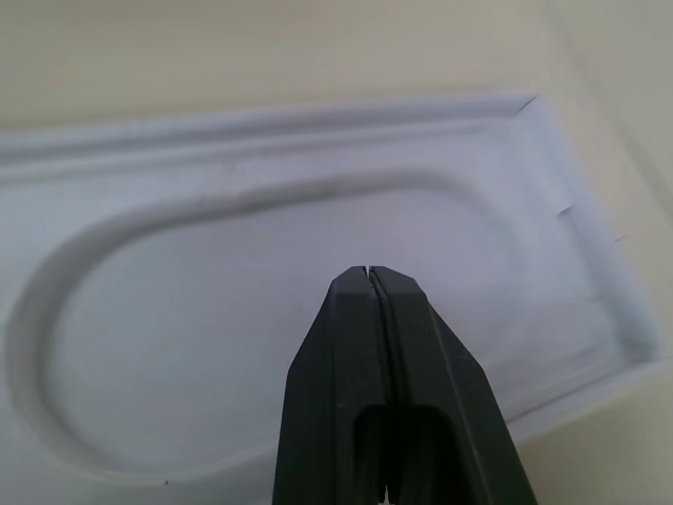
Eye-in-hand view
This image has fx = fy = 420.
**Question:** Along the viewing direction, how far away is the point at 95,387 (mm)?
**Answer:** 86 millimetres.

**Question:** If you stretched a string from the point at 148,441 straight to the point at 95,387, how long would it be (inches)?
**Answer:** 0.6 inches.

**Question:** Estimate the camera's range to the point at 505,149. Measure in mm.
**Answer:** 140 millimetres.

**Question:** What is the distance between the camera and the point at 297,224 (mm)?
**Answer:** 108 millimetres.

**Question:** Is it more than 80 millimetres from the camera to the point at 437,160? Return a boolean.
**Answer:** True

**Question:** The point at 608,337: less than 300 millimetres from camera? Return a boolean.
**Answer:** True

